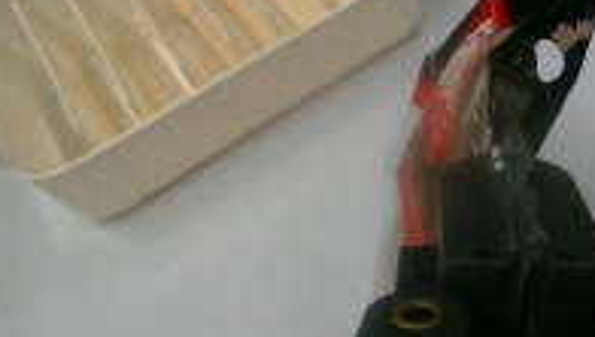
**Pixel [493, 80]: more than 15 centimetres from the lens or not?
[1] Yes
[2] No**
[2]

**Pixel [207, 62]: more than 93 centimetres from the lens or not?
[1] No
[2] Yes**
[1]

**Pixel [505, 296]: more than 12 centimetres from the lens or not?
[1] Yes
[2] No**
[2]

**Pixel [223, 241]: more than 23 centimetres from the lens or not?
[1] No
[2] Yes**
[2]

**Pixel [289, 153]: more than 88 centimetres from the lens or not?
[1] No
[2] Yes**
[1]

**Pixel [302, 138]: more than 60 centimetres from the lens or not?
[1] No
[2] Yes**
[1]

